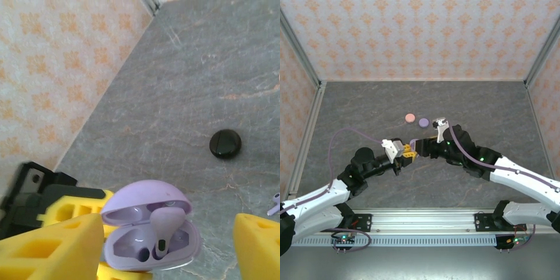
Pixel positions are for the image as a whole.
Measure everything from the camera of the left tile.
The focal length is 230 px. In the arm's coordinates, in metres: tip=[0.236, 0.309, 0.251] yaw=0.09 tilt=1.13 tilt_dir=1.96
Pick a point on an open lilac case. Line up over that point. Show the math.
Open lilac case: pixel (145, 199)
Where the gripper would land: (194, 234)
Gap right in the picture ≈ -0.016 m
Gap up in the picture ≈ 0.014 m
Picture right, in the arm's axes = (cos(yaw), sin(yaw)) = (cos(0.09), sin(0.09)) = (0.996, 0.090)
Picture up, in the arm's axes = (-sin(yaw), cos(yaw)) = (-0.090, 0.996)
Move = gap right * picture right + gap up * picture up = -0.016 * (0.996, 0.090) + 0.014 * (-0.090, 0.996) = (-0.017, 0.013) m
Goal = tip + move = (0.236, 0.309) + (-0.017, 0.013) = (0.219, 0.322) m
Distance to move = sqrt((-0.017)^2 + 0.013^2) = 0.021 m
Lined up already (within 0.02 m)? 0.021 >= 0.02, so no
